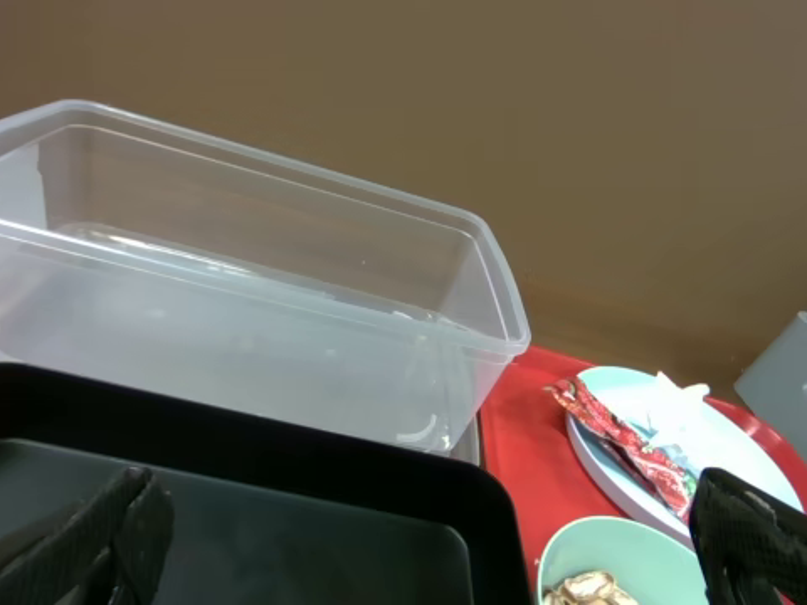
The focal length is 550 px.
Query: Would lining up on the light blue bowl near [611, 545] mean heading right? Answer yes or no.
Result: yes
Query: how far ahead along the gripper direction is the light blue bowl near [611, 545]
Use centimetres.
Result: 13.2 cm
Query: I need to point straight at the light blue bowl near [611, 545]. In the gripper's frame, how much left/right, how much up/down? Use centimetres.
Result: right: 9.6 cm, down: 16.9 cm
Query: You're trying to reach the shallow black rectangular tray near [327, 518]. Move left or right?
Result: left
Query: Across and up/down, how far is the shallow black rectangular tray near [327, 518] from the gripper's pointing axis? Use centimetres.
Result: left: 5.4 cm, down: 15.2 cm
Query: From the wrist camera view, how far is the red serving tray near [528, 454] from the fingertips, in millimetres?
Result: 297 mm
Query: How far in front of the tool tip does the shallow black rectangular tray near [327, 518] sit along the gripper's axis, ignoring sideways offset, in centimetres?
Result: 13.4 cm
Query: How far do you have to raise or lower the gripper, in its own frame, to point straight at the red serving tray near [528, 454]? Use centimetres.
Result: down: 18.6 cm
